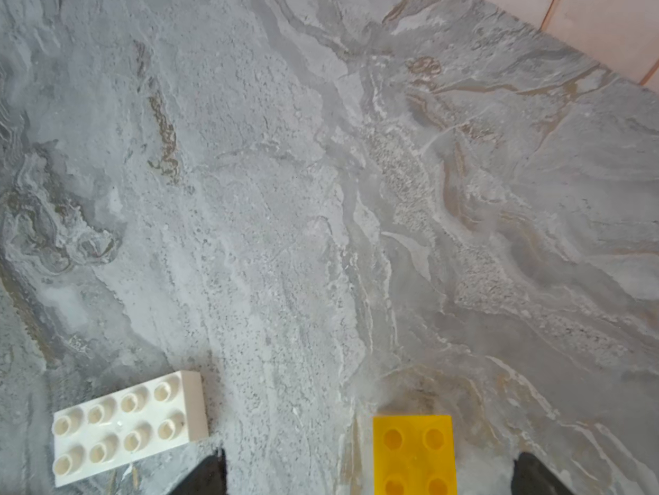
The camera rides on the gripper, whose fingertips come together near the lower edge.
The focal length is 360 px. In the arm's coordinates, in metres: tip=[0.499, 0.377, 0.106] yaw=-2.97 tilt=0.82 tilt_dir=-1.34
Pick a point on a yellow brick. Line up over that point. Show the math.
Yellow brick: pixel (415, 462)
Spot straight below the gripper: (380, 457)
Error right in the image ≈ 0.013 m
Error up in the image ≈ -0.001 m
Image right, in the arm's axes = (cos(yaw), sin(yaw)) = (cos(-2.97), sin(-2.97)) = (-0.985, -0.171)
Image up, in the arm's axes = (-sin(yaw), cos(yaw)) = (0.171, -0.985)
Move = error right * image right + error up * image up = 0.013 * (-0.985, -0.171) + (-0.001) * (0.171, -0.985) = (-0.013, -0.001) m
Target = tip + move = (0.499, 0.377) + (-0.013, -0.001) = (0.486, 0.376) m
Distance to move = sqrt((-0.013)^2 + (-0.001)^2) = 0.013 m
Lined up before moving (within 0.02 m)? 0.013 < 0.02, so yes
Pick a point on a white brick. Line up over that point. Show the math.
White brick: pixel (127, 429)
Spot straight below the gripper: (380, 457)
Error right in the image ≈ -0.122 m
Error up in the image ≈ 0.007 m
Image right, in the arm's axes = (cos(yaw), sin(yaw)) = (cos(-2.97), sin(-2.97)) = (-0.985, -0.171)
Image up, in the arm's axes = (-sin(yaw), cos(yaw)) = (0.171, -0.985)
Move = error right * image right + error up * image up = -0.122 * (-0.985, -0.171) + 0.007 * (0.171, -0.985) = (0.121, 0.014) m
Target = tip + move = (0.499, 0.377) + (0.121, 0.014) = (0.620, 0.391) m
Distance to move = sqrt(0.121^2 + 0.014^2) = 0.122 m
Lined up before moving (within 0.02 m)? 0.122 >= 0.02, so no
